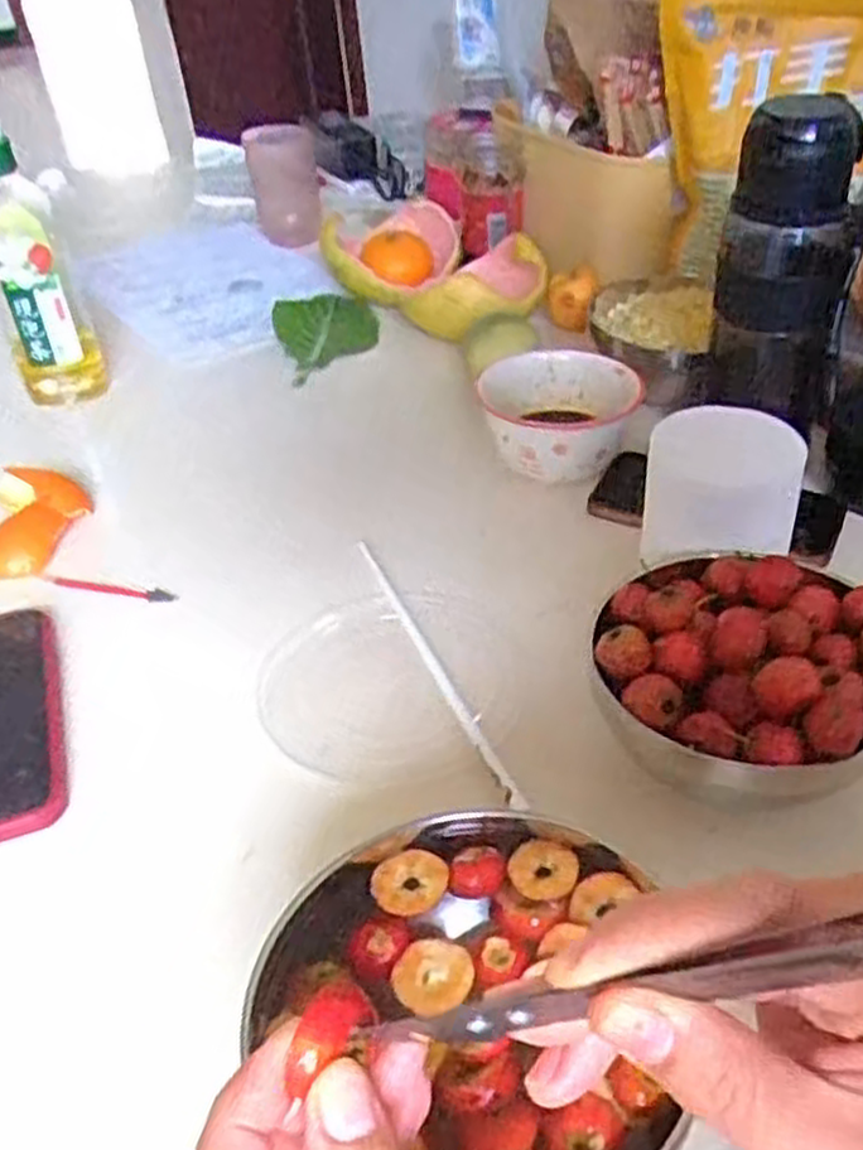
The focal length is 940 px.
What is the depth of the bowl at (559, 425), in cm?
67.1
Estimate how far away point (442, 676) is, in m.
0.518
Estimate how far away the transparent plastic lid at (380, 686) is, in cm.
51.8
